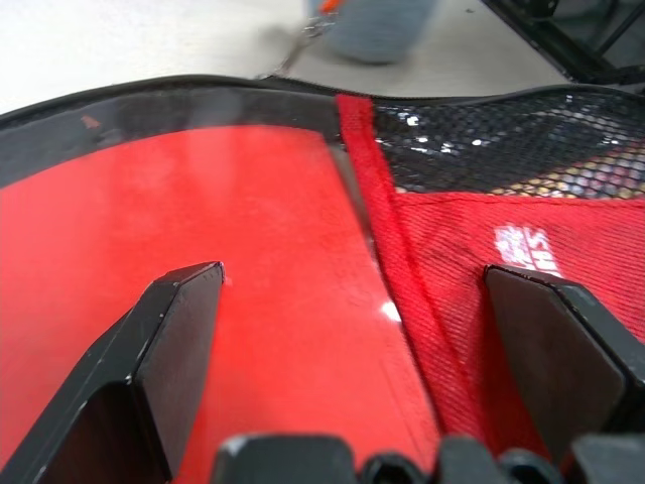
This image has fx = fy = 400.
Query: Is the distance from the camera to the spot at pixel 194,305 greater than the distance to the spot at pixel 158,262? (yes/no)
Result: No.
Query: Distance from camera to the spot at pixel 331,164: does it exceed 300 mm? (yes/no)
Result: No.
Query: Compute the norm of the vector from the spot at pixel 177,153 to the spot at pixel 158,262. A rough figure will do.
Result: Roughly 41 mm.
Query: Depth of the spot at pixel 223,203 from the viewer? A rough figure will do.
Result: The spot at pixel 223,203 sits about 121 mm away.
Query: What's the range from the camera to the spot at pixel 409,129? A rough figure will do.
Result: It's about 135 mm away.
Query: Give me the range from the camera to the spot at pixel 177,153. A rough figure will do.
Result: 129 mm, roughly.
